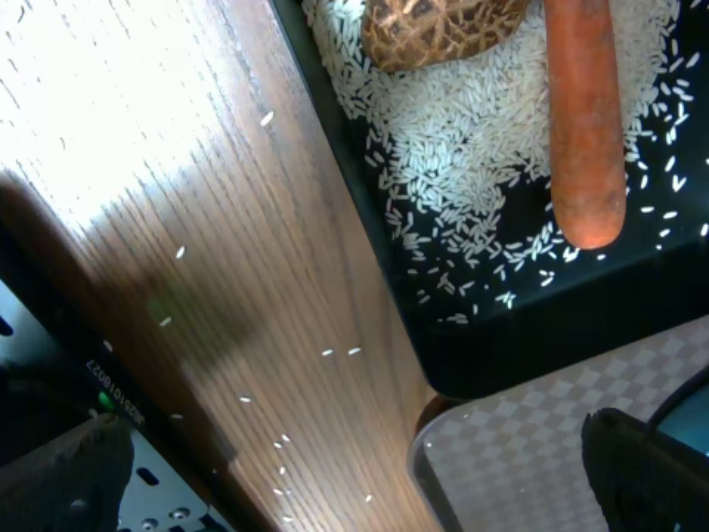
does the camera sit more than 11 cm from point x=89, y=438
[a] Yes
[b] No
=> b
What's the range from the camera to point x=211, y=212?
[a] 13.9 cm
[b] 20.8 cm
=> b
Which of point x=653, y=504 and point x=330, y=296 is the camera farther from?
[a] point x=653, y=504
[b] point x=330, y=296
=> b
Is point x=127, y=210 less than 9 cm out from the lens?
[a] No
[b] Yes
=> a
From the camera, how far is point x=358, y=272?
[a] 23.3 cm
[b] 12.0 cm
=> a
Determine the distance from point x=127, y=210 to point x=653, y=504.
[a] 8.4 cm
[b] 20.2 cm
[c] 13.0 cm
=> b
